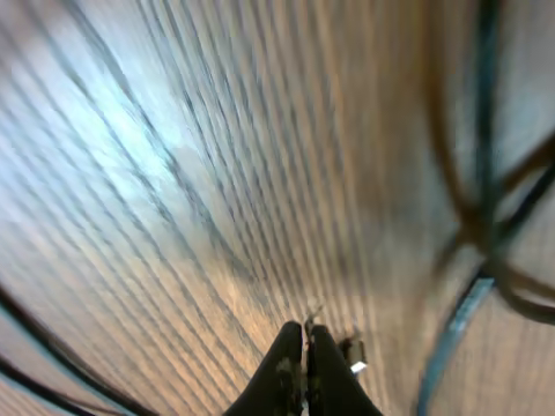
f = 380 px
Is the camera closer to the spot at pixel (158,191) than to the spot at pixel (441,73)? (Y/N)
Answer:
N
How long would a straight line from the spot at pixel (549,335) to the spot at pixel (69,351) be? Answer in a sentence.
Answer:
The distance is about 167mm.
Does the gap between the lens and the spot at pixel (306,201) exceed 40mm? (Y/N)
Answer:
Y
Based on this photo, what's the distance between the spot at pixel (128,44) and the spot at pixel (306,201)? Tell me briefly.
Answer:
Close to 51mm.
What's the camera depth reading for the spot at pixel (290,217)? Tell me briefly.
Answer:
Maybe 96mm.
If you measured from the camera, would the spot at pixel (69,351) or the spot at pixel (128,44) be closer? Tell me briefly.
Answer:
The spot at pixel (128,44).
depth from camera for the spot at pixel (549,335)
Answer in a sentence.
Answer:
The camera is 105mm from the spot at pixel (549,335).
